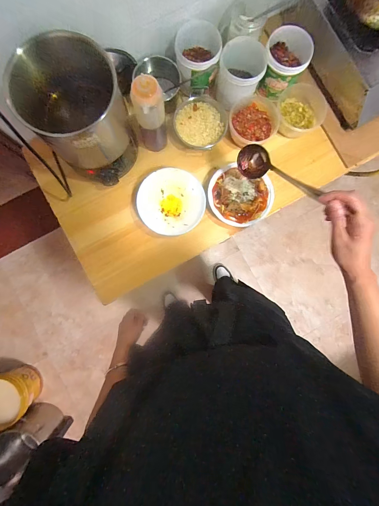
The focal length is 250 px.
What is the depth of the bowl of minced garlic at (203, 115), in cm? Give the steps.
Endpoints: (200, 88), (200, 150)
Real span: about 16.7 cm
Apparent span = 150 - 88 = 62 px
Depth = focal length * real span / apparent span = 250 * 16.7 / 62 = 67.3 cm
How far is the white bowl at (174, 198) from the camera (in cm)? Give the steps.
Endpoints: (134, 202), (206, 202)
Real span: about 18.9 cm
Apparent span = 206 - 134 = 72 px
Depth = focal length * real span / apparent span = 250 * 18.9 / 72 = 65.6 cm
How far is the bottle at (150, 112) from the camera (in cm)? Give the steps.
Endpoints: (143, 74), (154, 152)
Real span: about 18.5 cm
Apparent span = sqrt((154 - 143)^2 + (152 - 74)^2) = 79 px
Depth = focal length * real span / apparent span = 250 * 18.5 / 79 = 58.5 cm
